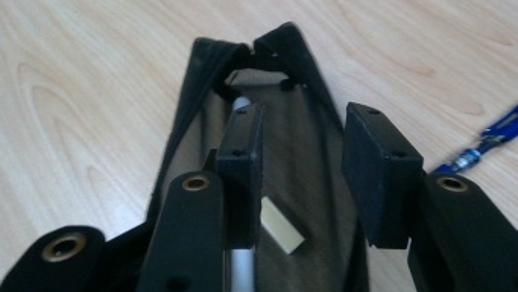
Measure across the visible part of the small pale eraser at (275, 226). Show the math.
Actual size: about 1.5 cm
Endpoints: (267, 233), (286, 217)
Apparent size = sqrt((286 - 267)^2 + (233 - 217)^2) = 25 px
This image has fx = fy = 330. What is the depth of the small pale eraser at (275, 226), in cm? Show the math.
Distance from the camera = focal length * actual size / apparent size = 330 * 1.5 / 25 = 19.8 cm
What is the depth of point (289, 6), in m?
0.274
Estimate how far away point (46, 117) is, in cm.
24.3
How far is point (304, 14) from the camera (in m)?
0.270
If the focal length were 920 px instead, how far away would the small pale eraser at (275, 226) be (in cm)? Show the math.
Distance from the camera = focal length * actual size / apparent size = 920 * 1.5 / 25 = 55.2 cm
